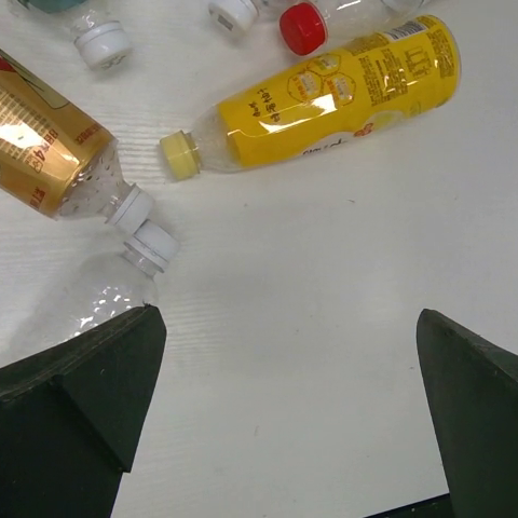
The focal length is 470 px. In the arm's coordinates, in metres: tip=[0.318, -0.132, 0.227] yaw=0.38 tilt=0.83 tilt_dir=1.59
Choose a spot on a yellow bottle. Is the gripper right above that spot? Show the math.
Yellow bottle: at (386, 78)
Where the gripper would land: (195, 252)
Offset right in the image ≈ 0.123 m
Offset up in the image ≈ 0.121 m
Image right, in the arm's axes = (cos(yaw), sin(yaw)) = (cos(0.38), sin(0.38)) = (0.929, 0.371)
Image up, in the arm's axes = (-sin(yaw), cos(yaw)) = (-0.371, 0.929)
Move = offset right × image right + offset up × image up = 0.123 × (0.929, 0.371) + 0.121 × (-0.371, 0.929) = (0.069, 0.158) m
Goal = tip + move = (0.318, -0.132) + (0.069, 0.158) = (0.387, 0.026) m
Length of the move = √(0.069² + 0.158²) = 0.172 m
Lined up (within 0.02 m)? 0.172 ≥ 0.02, so no
